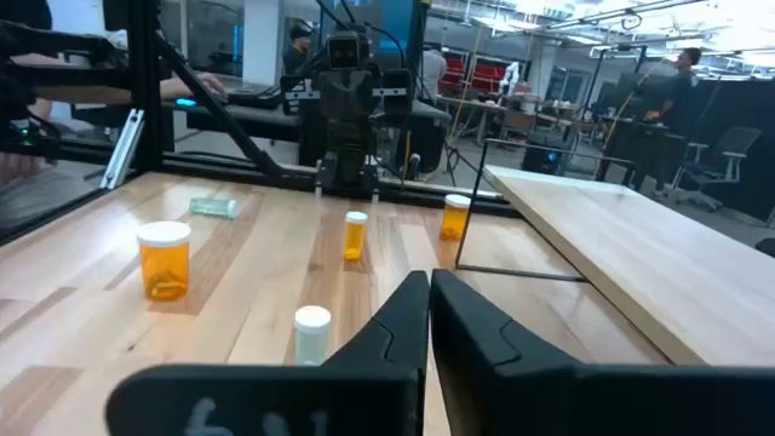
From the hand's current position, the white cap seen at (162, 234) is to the left.
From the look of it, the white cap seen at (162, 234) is 36.0cm from the camera.
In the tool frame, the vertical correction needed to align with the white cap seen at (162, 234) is 8.4cm down.
